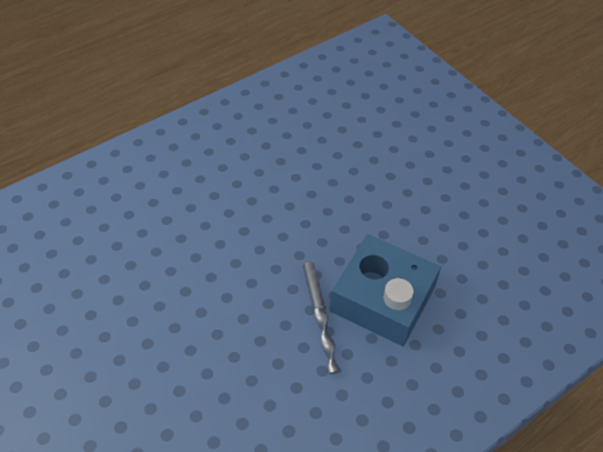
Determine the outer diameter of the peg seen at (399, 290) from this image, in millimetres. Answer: About 27 millimeters
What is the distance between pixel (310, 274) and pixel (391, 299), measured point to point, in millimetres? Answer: About 102 millimeters
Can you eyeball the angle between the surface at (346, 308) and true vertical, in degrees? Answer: About 0°
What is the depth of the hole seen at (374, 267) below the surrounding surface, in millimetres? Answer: About 32 millimeters
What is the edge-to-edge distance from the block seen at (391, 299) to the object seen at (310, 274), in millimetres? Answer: About 4 millimeters
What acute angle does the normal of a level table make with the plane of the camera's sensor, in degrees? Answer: About 53°
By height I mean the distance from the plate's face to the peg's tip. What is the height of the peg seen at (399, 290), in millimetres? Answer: About 14 millimeters
